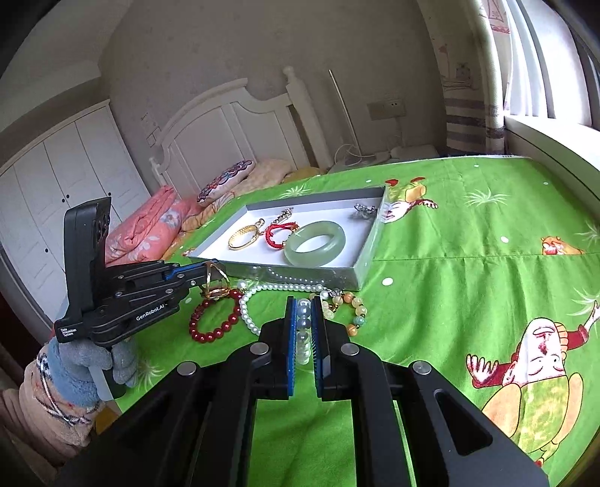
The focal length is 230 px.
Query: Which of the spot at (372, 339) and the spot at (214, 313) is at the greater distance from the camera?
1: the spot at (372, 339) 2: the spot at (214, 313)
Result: 2
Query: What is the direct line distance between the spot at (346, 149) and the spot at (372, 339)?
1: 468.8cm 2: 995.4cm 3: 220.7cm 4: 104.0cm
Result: 4
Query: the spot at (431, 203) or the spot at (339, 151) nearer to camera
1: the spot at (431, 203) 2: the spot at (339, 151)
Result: 1
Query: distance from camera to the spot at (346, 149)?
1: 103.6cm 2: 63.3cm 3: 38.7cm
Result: 1
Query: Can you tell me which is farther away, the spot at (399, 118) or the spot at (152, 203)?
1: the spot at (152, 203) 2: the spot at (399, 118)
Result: 1
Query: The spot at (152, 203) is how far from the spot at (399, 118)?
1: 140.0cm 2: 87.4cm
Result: 1
